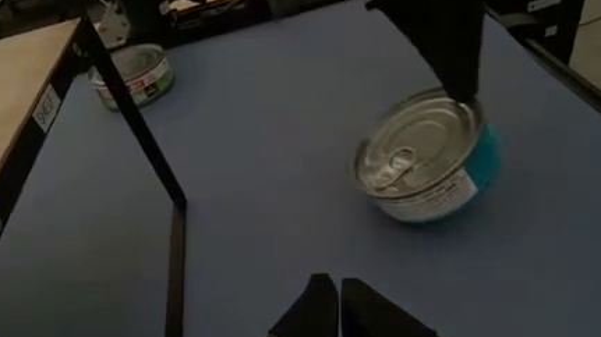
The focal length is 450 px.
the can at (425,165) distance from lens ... 26.3 cm
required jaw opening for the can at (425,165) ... 8.2 cm
